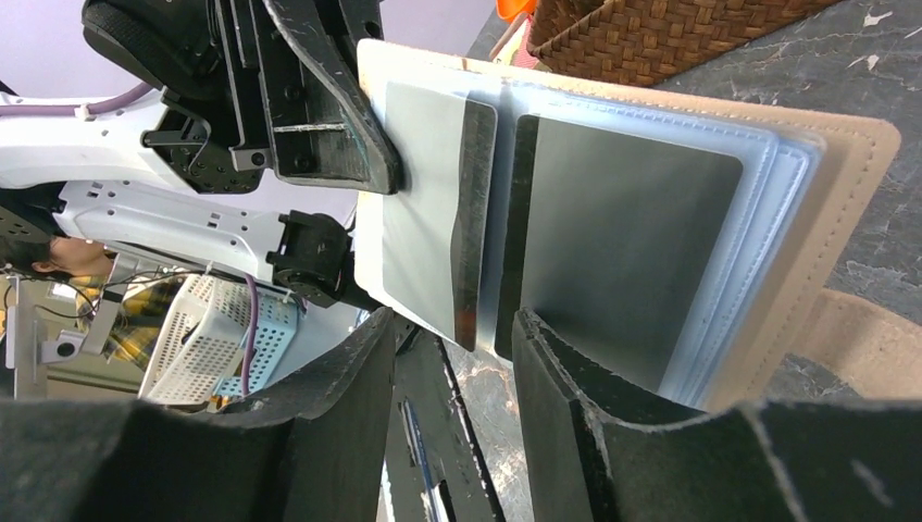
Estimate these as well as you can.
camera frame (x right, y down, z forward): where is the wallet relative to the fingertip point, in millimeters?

(44, -29, -36)

